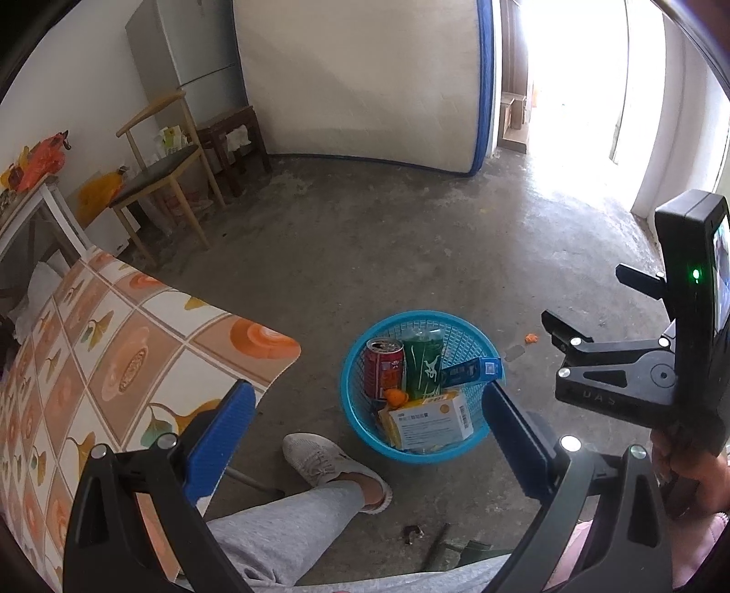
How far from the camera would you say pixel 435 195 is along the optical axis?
3.509 ft

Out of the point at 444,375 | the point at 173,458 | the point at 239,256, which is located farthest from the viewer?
the point at 239,256

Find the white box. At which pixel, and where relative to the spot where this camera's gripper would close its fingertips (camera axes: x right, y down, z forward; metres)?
(429, 422), offset (0.095, 0.135, 0.252)

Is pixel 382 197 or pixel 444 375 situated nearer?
pixel 444 375

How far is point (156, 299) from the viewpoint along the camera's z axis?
0.666 feet

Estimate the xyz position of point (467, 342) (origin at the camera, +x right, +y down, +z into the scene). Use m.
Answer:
(0.171, 0.059, 0.444)

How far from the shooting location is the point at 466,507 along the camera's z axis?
1.389 feet

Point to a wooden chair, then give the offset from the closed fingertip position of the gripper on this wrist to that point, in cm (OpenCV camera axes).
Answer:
(158, 176), offset (-78.5, -53.2, 62.7)

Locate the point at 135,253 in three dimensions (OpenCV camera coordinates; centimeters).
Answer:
(-133.1, -31.1, 119.8)

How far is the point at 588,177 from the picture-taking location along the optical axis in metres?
1.127

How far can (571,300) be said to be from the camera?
67.7cm

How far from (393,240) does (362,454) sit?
0.667m

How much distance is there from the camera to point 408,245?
894 mm

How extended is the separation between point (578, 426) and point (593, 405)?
56.8 centimetres

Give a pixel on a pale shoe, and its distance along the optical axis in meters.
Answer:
(329, 465), 0.461 meters

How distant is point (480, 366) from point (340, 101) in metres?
1.368

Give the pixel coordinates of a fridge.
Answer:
[183,59]

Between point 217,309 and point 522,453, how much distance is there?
213 mm

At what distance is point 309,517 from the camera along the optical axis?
0.876 feet

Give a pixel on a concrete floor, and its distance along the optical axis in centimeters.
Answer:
[365, 256], 88.6 centimeters

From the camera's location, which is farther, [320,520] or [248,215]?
[248,215]

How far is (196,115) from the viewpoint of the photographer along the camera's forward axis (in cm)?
120.3

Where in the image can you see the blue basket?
(361,413)
